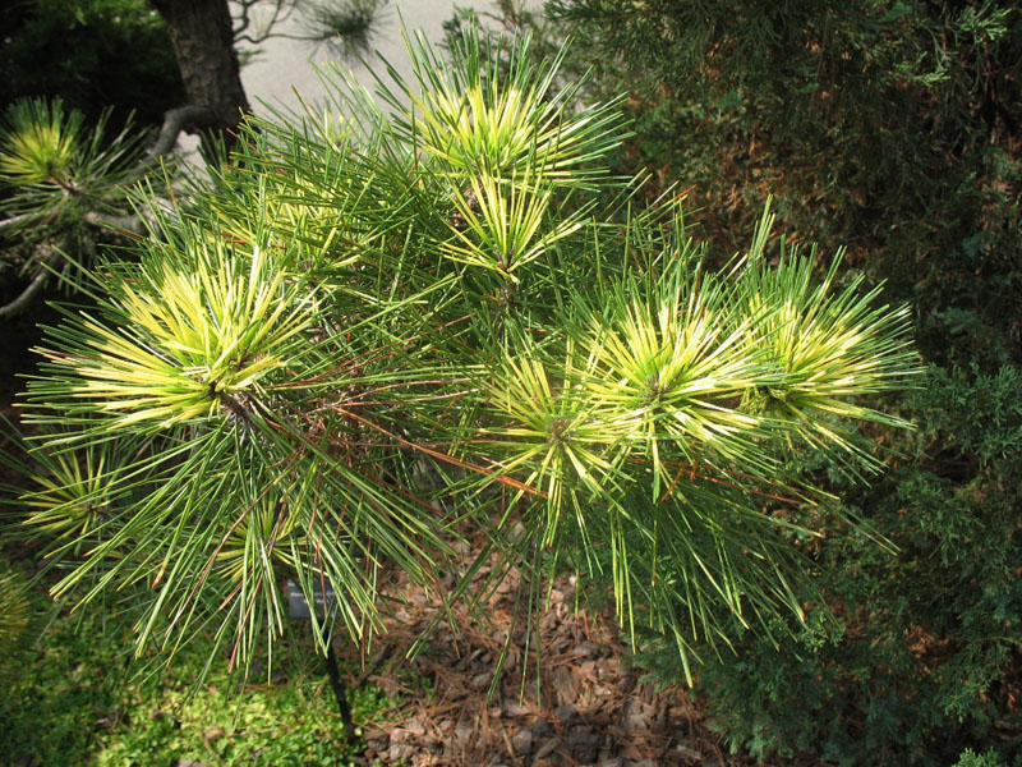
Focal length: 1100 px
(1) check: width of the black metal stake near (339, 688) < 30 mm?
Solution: yes
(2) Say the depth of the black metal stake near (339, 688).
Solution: about 1.751 m
